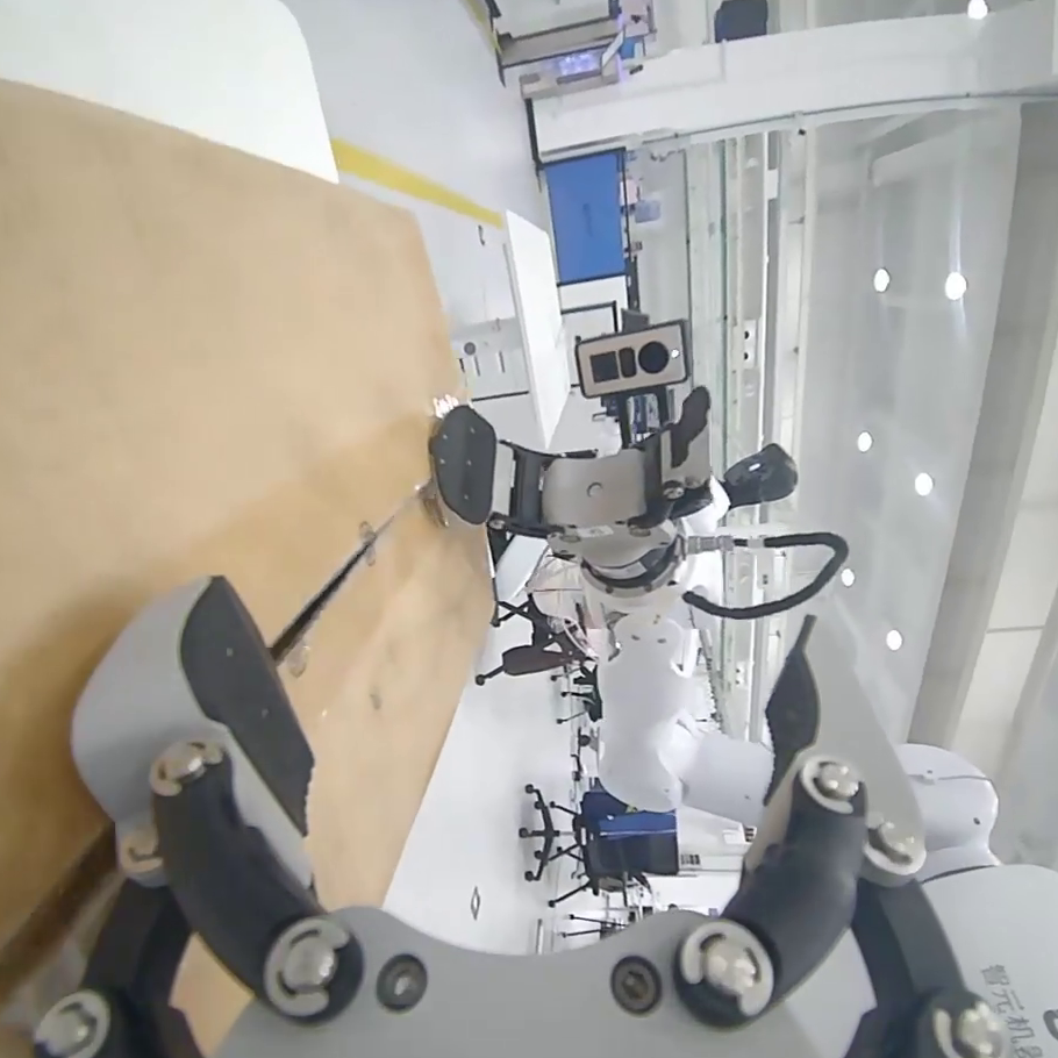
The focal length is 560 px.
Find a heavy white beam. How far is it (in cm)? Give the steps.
Pixel: (834, 73)
Edges: (814, 29), (827, 120)
Span in pixels = sqrt((827 - 814)^2 + (120 - 29)^2) = 92 px
Real span ≈ 65.3 cm
Distance from the camera = focal length * real span / span in pixels = 560 * 65.3 / 92 = 397.5 cm
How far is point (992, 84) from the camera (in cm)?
302.0
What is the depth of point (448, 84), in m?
2.984
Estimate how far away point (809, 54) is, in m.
3.801
